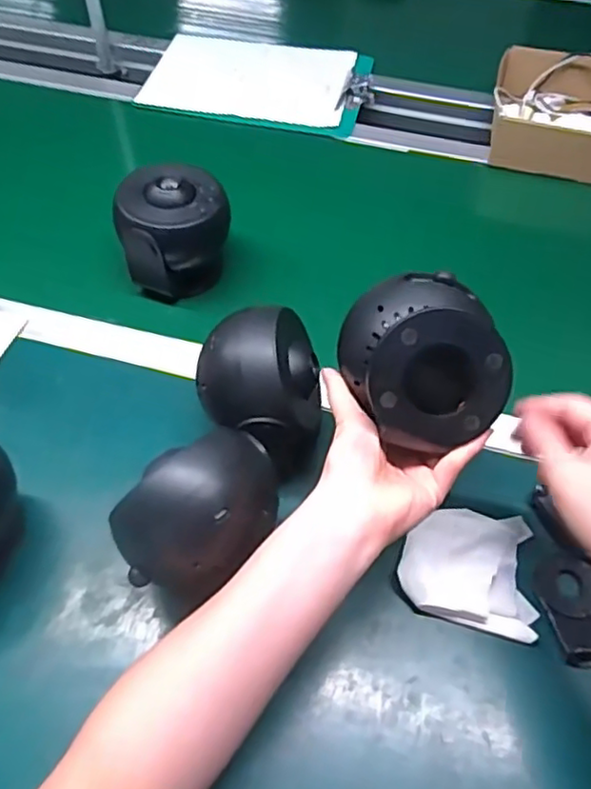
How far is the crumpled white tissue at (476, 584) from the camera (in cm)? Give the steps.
Edges: (406, 536), (537, 639)
True size ≈ 13.6 cm
Size in the image = √((537 − 406)² + (639 − 536)²) = 167 px
Focal length ≈ 630 px
Depth = focal length × true size / size in the image = 630 × 13.6 / 167 = 51.3 cm
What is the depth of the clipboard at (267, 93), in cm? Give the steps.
Edges: (157, 61), (367, 94)
True size ≈ 33.2 cm
Size in the image = √((367 − 157)² + (94 − 61)²) = 213 px
Depth = focal length × true size / size in the image = 630 × 33.2 / 213 = 98.2 cm
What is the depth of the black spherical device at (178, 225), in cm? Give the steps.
Edges: (171, 163), (171, 303)
True size ≈ 15.0 cm
Size in the image = 303 − 163 = 140 px
Depth = focal length × true size / size in the image = 630 × 15.0 / 140 = 67.5 cm
